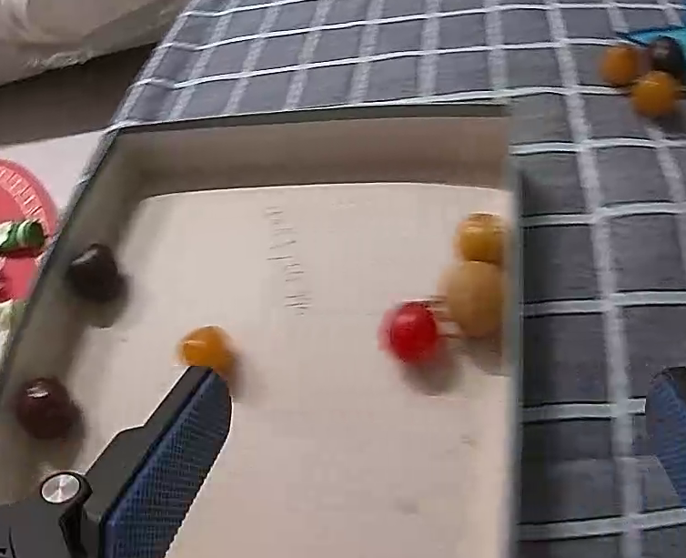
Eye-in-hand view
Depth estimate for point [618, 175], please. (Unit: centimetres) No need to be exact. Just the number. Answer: 23
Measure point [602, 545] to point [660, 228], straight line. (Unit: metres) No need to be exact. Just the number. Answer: 0.13
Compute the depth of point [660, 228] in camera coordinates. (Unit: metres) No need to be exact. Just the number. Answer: 0.21
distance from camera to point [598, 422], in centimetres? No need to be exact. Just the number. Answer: 18
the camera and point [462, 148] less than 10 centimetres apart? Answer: no
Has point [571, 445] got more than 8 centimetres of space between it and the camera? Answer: yes
